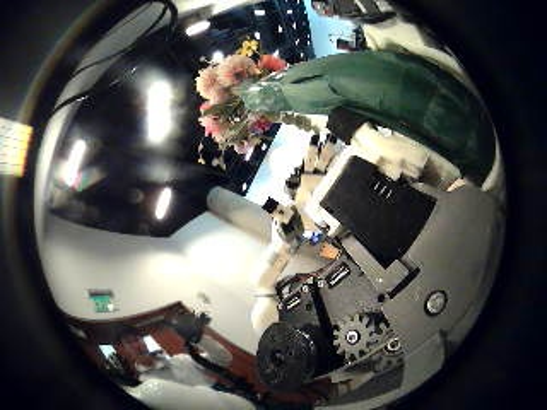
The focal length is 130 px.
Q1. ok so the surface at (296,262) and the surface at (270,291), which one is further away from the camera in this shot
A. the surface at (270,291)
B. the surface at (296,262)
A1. B

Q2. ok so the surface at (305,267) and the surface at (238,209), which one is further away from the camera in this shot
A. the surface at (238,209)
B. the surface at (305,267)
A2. A

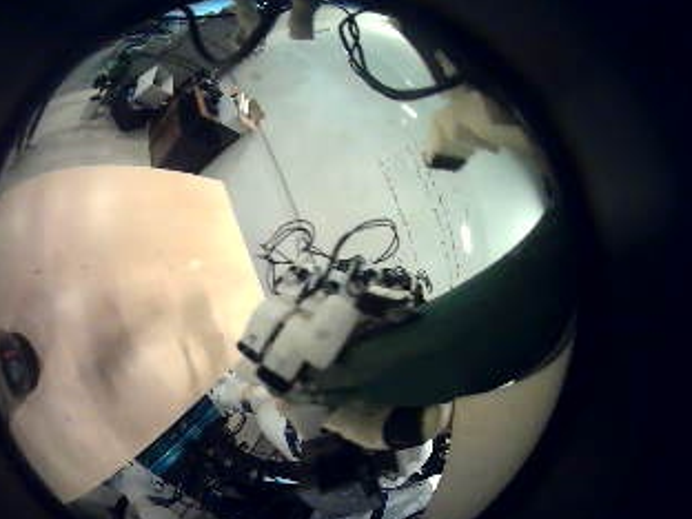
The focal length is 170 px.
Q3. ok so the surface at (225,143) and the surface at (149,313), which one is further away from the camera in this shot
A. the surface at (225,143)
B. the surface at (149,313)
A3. A

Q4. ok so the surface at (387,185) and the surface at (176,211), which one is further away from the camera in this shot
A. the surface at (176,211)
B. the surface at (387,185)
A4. B

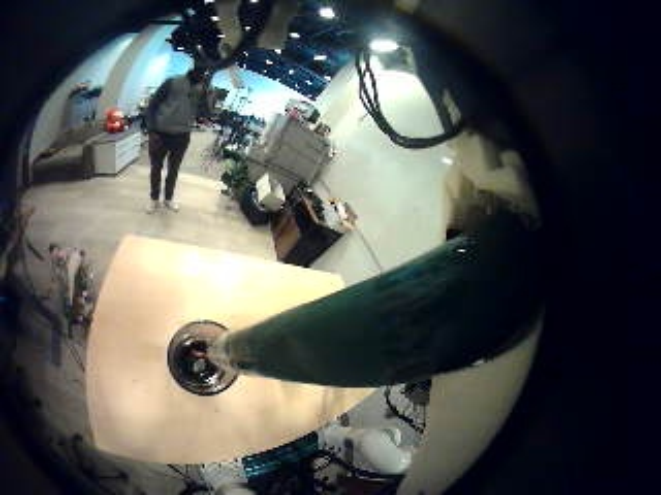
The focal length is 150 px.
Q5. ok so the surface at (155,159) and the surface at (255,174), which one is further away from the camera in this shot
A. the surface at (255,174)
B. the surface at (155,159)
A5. A

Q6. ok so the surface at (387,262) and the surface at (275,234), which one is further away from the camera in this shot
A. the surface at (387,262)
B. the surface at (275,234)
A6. B

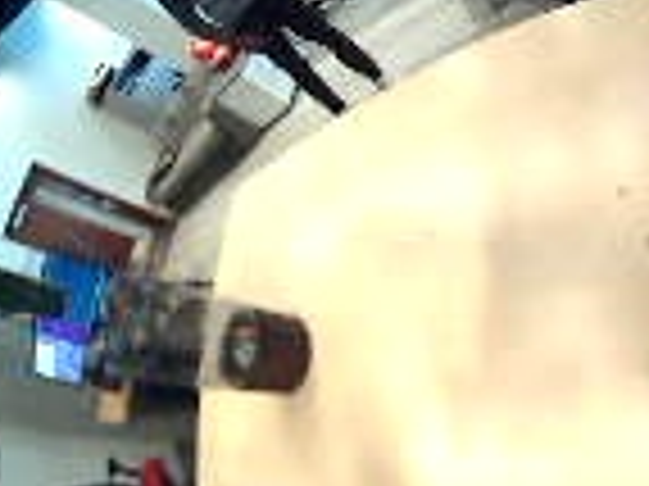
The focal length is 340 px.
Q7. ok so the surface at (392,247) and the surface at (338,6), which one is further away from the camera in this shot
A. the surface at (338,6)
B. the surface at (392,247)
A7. A

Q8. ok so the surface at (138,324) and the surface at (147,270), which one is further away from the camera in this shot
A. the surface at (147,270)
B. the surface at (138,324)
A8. A

